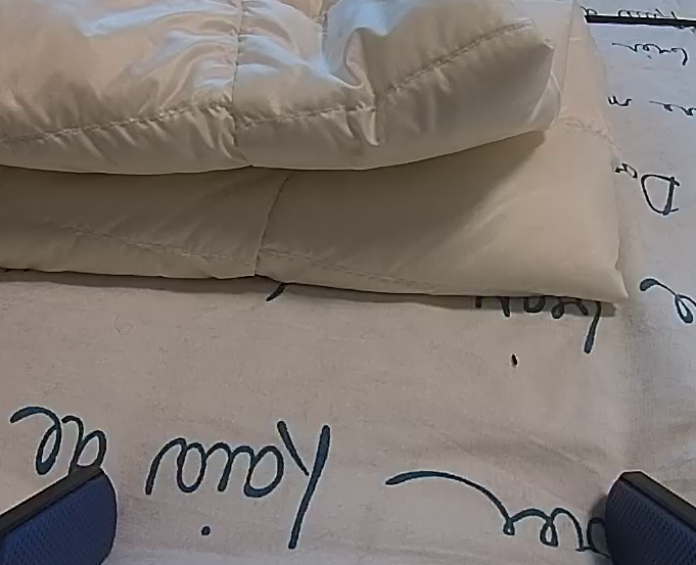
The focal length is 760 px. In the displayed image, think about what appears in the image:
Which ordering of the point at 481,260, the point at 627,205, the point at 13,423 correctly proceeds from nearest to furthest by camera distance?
the point at 13,423 → the point at 481,260 → the point at 627,205

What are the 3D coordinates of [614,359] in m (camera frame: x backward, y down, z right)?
(-0.167, 0.017, 0.061)

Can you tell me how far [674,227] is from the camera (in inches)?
8.16

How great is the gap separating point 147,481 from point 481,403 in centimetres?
7.1

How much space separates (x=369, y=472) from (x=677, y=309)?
0.090m

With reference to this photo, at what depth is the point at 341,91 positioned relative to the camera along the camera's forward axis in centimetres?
15.7

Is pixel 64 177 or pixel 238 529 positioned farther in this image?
pixel 64 177

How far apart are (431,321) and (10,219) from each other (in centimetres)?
11.1

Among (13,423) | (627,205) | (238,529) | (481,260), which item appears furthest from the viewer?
(627,205)

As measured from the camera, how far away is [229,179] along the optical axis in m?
0.178

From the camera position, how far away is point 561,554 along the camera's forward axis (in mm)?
130

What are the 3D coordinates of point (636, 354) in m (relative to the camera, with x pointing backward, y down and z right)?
(-0.167, 0.016, 0.066)

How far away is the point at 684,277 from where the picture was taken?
0.189 metres

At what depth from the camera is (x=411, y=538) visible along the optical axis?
133 mm

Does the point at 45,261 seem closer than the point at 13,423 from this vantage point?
No

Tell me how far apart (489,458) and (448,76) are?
77 millimetres

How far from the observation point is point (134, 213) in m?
0.181

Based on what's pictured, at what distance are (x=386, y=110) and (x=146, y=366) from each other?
78 mm

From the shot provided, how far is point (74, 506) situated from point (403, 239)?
9.8 cm

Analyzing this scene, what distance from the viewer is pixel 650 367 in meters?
0.164

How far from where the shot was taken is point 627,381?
0.532 feet

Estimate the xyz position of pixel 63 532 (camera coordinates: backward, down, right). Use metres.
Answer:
(-0.112, 0.040, -0.046)
